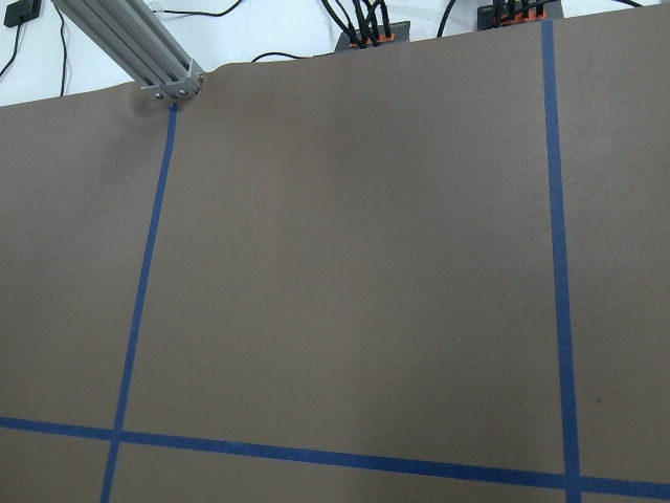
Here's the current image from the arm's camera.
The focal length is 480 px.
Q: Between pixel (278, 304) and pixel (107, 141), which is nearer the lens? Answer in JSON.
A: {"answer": "pixel (278, 304)"}
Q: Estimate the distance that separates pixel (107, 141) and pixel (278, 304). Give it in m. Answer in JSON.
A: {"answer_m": 0.312}
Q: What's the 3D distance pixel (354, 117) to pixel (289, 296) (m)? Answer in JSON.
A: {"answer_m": 0.189}
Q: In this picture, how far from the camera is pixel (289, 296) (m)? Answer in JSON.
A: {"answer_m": 0.447}
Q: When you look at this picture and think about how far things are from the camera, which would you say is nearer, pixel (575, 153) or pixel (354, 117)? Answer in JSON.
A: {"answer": "pixel (575, 153)"}
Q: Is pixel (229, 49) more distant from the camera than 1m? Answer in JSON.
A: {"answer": false}
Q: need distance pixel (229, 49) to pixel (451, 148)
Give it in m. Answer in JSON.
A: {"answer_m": 0.424}
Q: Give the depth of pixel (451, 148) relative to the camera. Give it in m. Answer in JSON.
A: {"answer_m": 0.443}
